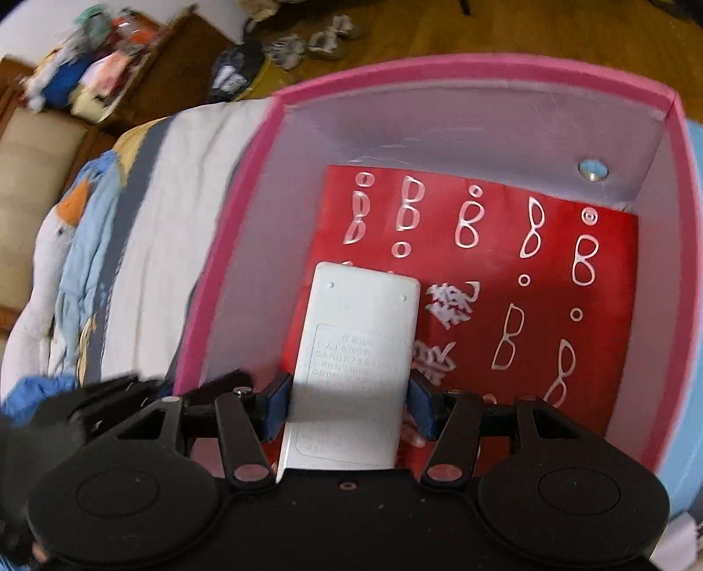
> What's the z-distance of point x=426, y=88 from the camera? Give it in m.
0.127
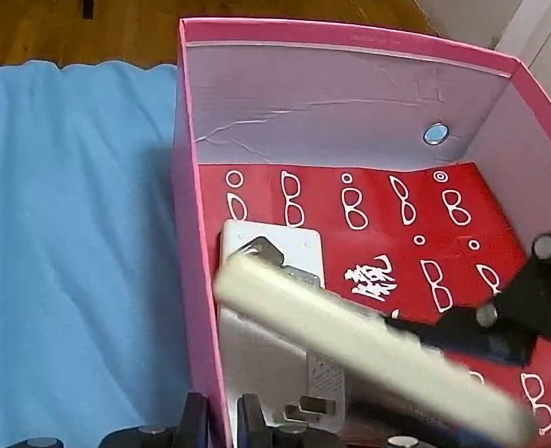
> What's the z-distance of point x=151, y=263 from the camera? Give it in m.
0.258
